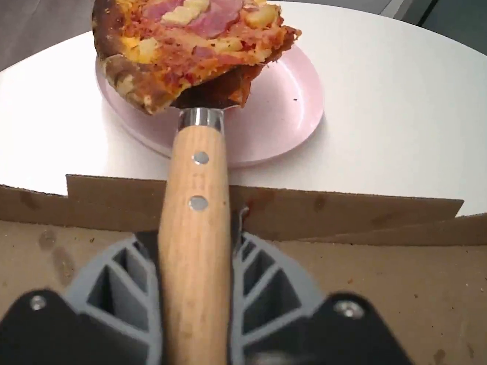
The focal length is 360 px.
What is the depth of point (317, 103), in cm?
29.3
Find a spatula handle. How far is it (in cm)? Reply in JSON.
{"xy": [194, 246], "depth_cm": 9.8}
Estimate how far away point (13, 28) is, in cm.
148.0
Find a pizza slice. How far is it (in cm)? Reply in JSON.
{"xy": [172, 33], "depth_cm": 22.0}
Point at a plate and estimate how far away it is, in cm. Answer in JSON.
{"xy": [283, 111], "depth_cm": 29.0}
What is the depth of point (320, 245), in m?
0.219
